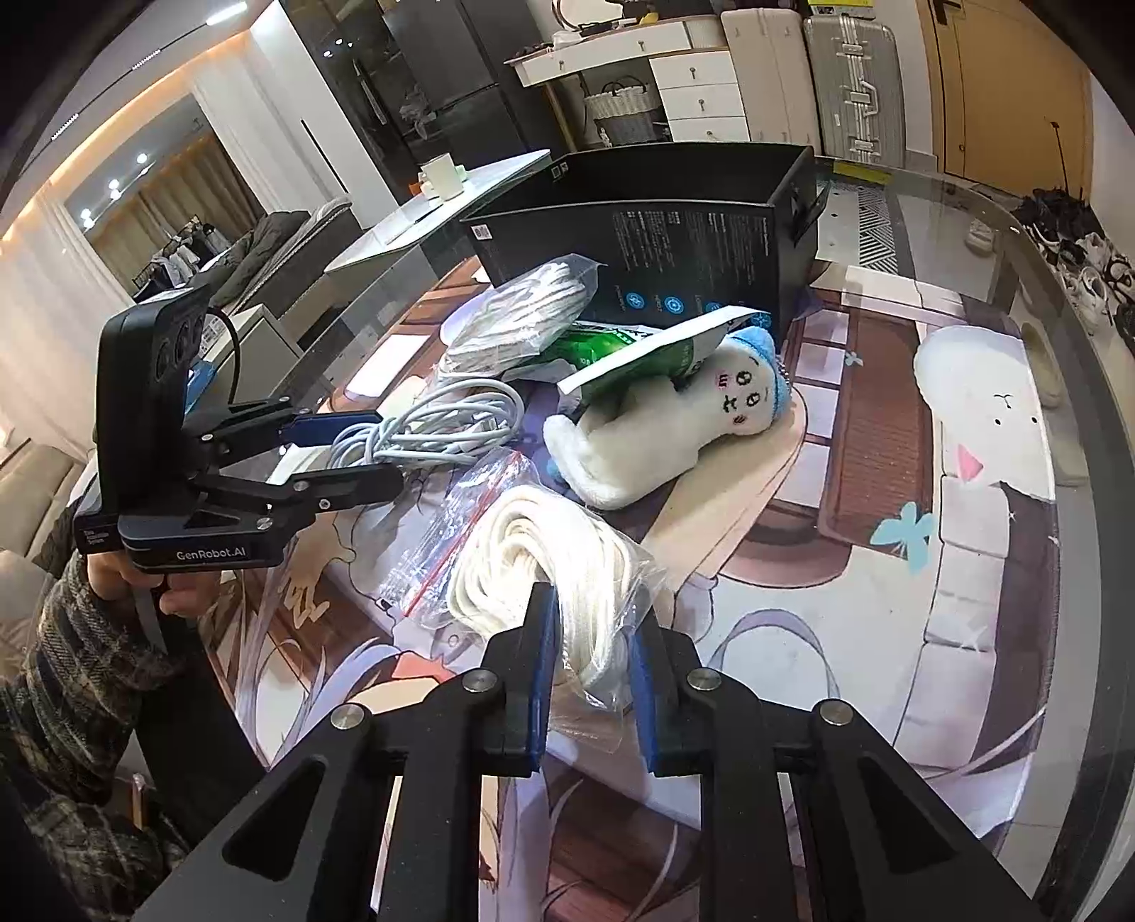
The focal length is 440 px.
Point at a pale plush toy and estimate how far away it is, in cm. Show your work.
Pixel: (621, 452)
Edges: (652, 377), (692, 466)
Size in pixels = √((692 - 652)² + (466 - 377)²) = 98 px
Physical size ≈ 3.5 cm
Depth = focal length × physical size / size in pixels = 440 × 3.5 / 98 = 15.7 cm
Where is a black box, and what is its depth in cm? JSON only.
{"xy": [691, 228], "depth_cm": 15.3}
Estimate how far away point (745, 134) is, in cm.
123.3
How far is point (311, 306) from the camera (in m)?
1.436
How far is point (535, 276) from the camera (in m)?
0.190
